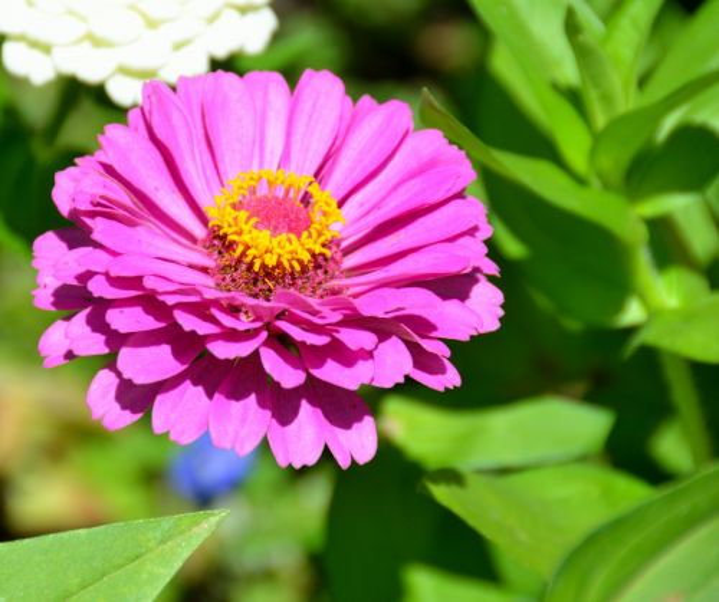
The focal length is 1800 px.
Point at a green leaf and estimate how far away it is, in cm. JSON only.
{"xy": [558, 230], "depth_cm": 36.6}
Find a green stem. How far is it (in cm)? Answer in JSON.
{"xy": [675, 367], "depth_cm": 35.8}
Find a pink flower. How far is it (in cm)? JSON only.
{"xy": [263, 265], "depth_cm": 31.4}
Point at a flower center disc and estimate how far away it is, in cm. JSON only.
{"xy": [273, 233], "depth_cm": 31.6}
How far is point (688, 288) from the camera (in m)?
0.365
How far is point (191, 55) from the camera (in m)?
0.347
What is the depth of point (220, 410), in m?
0.287
